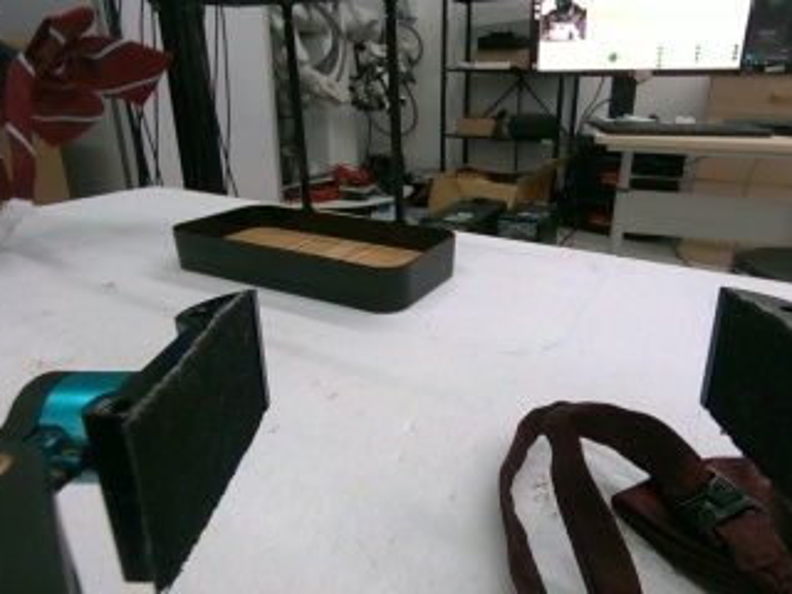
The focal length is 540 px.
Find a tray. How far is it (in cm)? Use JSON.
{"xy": [367, 266], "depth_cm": 32.1}
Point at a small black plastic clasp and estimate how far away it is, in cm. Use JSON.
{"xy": [718, 503], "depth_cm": 15.6}
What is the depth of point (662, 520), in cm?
16.2
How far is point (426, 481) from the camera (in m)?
0.19
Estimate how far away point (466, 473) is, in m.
0.20
